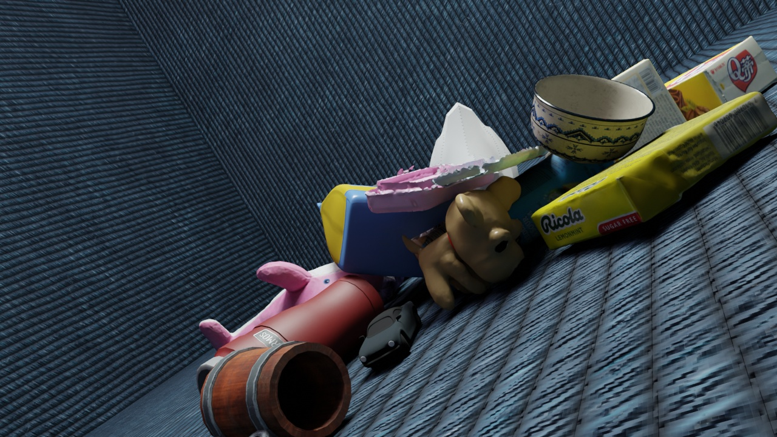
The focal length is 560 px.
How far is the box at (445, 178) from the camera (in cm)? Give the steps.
Opposite edges: (366, 195), (548, 152)
Physical span across the line of sight: about 19.9 cm
Apparent span = sqrt((548 - 366)^2 + (195 - 152)^2) = 187 px
Distance = focal length * physical span / apparent span = 560 * 19.9 / 187 = 59.6 cm
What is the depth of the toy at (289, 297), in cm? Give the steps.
Opposite edges: (206, 338), (381, 277)
Physical span across the line of sight: about 24.8 cm
Apparent span = sqrt((381 - 206)^2 + (338 - 277)^2) = 185 px
Distance = focal length * physical span / apparent span = 560 * 24.8 / 185 = 75.1 cm
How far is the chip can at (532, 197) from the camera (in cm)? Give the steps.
Opposite edges: (413, 239), (614, 162)
Physical span across the line of sight: about 23.7 cm
Apparent span = sqrt((614 - 413)^2 + (239 - 162)^2) = 215 px
Distance = focal length * physical span / apparent span = 560 * 23.7 / 215 = 61.7 cm
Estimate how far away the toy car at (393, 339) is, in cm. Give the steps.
Opposite edges: (408, 301), (376, 368)
Physical span across the line of sight: about 6.9 cm
Apparent span = sqrt((408 - 376)^2 + (368 - 301)^2) = 74 px
Distance = focal length * physical span / apparent span = 560 * 6.9 / 74 = 52.2 cm
